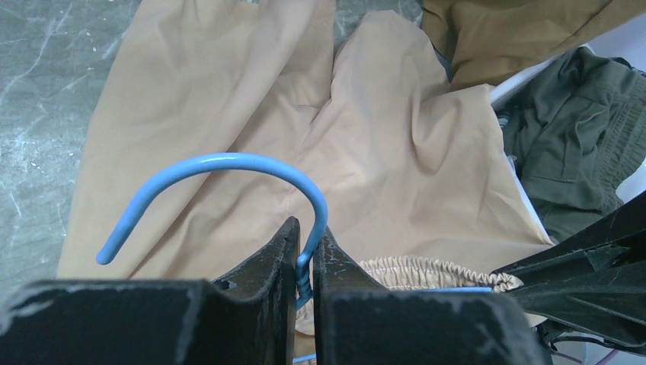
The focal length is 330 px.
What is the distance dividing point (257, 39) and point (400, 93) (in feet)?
0.645

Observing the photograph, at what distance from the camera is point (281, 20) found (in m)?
0.374

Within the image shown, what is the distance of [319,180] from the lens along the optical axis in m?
0.378

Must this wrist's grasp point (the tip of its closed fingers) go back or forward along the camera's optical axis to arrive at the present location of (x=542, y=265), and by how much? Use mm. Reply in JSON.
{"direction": "forward", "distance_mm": 40}

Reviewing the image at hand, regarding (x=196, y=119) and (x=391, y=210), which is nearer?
(x=196, y=119)

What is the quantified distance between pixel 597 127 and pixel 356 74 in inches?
13.29

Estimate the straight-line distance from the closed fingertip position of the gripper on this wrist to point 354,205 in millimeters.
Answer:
251

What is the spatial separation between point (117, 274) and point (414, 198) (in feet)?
1.107

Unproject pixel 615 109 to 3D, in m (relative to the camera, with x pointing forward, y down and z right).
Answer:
(0.439, -0.102, 0.396)

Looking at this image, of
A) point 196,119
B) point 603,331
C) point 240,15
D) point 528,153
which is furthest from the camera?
point 528,153

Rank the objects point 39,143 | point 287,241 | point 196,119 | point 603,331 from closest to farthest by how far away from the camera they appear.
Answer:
point 287,241, point 603,331, point 39,143, point 196,119

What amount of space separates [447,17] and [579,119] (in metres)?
0.238

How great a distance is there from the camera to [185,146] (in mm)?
326

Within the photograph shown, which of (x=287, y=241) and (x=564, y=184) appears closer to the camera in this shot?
(x=287, y=241)

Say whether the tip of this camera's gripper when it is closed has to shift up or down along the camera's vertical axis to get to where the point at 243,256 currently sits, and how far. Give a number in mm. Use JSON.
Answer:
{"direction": "down", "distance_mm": 55}

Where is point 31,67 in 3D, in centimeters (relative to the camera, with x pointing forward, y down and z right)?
(28.3, -10.2, -25.3)

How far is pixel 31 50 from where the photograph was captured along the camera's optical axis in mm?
285

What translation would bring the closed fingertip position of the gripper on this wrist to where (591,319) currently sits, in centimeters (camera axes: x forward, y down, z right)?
(3.9, 6.1, 16.2)

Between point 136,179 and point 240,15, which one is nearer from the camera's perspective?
point 136,179

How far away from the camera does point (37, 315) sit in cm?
3.2

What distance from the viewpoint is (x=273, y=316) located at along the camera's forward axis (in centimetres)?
5.6

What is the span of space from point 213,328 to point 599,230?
0.713 feet

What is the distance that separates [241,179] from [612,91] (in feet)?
1.618

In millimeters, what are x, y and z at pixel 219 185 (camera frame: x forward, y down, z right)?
(332, 1, -104)

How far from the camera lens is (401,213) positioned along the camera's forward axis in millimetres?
427

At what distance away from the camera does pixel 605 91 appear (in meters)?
0.432

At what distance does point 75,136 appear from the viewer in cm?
28.7
